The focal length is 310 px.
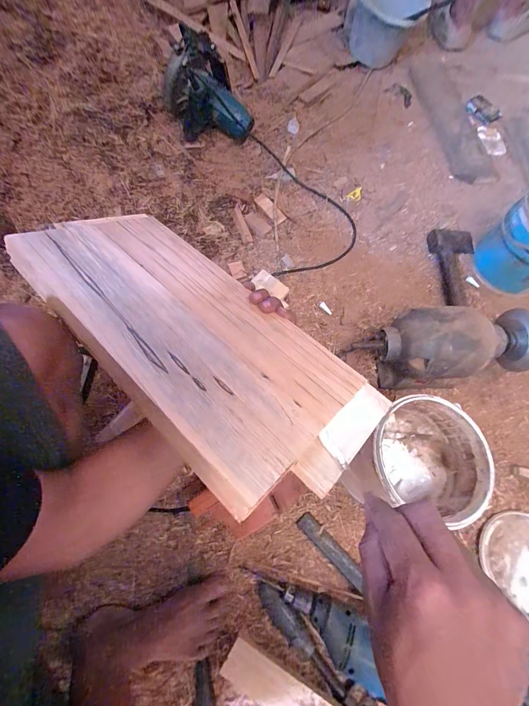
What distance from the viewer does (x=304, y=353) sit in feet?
1.16

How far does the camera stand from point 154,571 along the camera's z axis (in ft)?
1.74

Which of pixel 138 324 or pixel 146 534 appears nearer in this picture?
pixel 138 324

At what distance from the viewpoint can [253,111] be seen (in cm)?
100.5

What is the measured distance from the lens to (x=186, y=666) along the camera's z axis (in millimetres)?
493

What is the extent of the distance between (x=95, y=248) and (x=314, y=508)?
55.2 centimetres

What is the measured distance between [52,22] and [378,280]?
128.2cm

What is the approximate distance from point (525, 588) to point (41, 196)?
1.37 m

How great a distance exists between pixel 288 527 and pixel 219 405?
0.41m

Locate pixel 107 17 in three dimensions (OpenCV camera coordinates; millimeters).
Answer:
(-484, -1032, 951)

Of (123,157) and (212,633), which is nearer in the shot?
(212,633)

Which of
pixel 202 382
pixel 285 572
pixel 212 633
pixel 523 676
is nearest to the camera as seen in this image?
pixel 523 676

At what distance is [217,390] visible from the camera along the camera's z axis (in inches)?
11.13

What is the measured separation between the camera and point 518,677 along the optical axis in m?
0.17

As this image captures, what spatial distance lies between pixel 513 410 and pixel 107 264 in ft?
2.79

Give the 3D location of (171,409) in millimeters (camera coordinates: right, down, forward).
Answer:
(-78, 47, 258)

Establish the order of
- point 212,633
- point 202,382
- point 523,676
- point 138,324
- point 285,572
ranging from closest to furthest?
point 523,676
point 202,382
point 138,324
point 212,633
point 285,572

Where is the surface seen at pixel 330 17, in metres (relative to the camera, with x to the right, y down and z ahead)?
(0.307, -1.570, 1.445)

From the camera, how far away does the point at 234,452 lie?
24.6 cm

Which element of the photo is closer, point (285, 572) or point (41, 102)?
point (285, 572)

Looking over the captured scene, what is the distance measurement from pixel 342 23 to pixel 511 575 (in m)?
2.18

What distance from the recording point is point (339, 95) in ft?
3.85

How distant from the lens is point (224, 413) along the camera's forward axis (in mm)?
267
